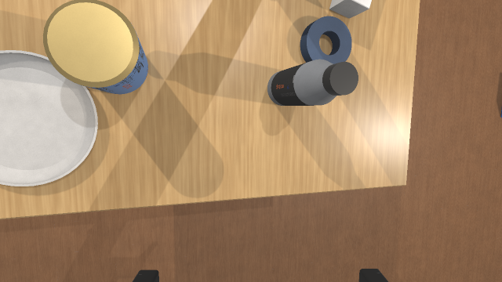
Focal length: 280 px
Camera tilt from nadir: 18°
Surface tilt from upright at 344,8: 0°
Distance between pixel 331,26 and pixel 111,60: 28.5cm
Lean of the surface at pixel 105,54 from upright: 90°
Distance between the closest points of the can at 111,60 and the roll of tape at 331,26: 20.2cm
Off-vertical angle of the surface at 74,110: 90°
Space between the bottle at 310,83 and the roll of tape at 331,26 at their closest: 2.5cm
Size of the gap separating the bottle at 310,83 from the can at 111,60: 15.2cm
